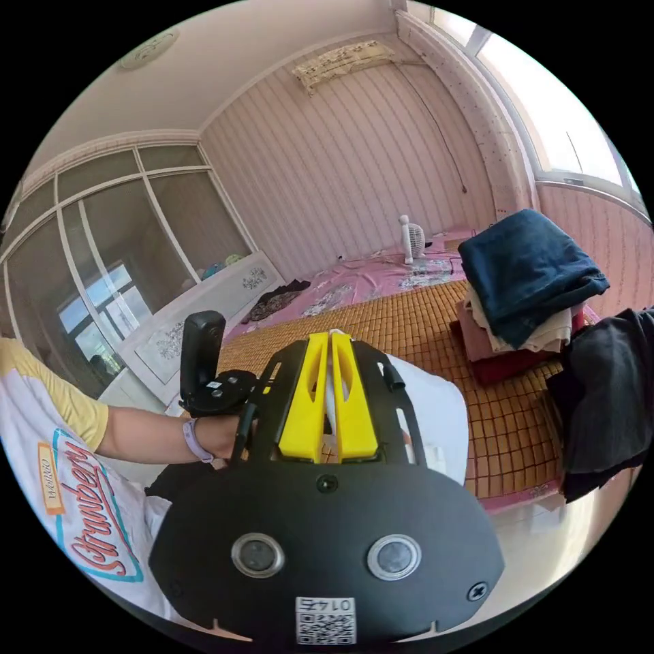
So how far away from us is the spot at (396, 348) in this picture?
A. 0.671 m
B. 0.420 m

A. 0.671 m

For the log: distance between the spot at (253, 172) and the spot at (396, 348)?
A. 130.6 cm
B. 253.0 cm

B. 253.0 cm

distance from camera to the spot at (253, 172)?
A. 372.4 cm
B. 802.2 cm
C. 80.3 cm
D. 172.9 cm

D. 172.9 cm

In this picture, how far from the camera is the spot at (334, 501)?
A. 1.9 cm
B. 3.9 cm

B. 3.9 cm

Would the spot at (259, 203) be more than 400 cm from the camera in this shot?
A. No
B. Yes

A. No

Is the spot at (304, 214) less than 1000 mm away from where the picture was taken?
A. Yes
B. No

B. No

